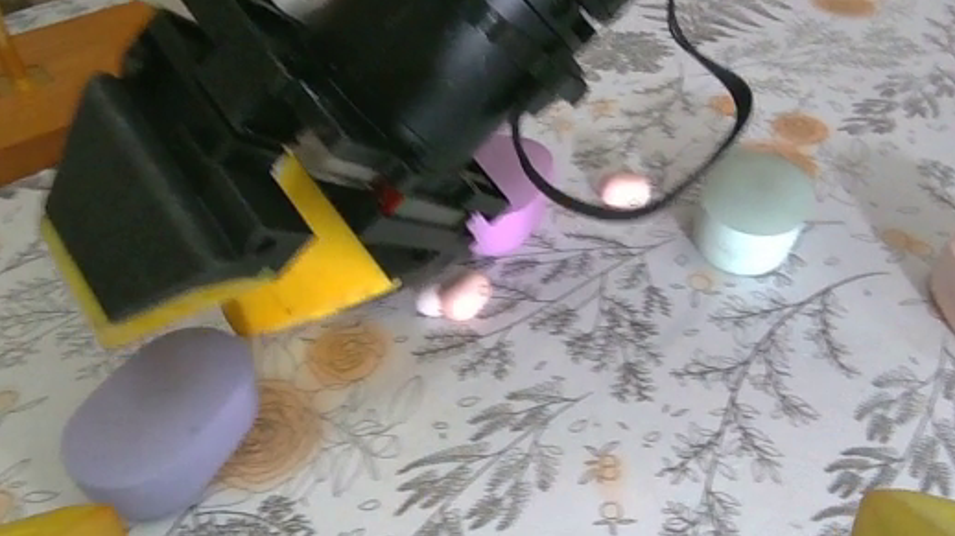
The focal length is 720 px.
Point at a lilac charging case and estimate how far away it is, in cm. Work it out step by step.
Location: (155, 431)
Edge pixels: (118, 370), (218, 470)
Span in pixels = √((218 - 118)² + (470 - 370)²) = 141 px
Real span ≈ 4.3 cm
Depth = focal length · real span / span in pixels = 720 · 4.3 / 141 = 22.0 cm
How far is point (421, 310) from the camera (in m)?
0.265
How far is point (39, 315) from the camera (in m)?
0.268
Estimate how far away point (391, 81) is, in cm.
16.8
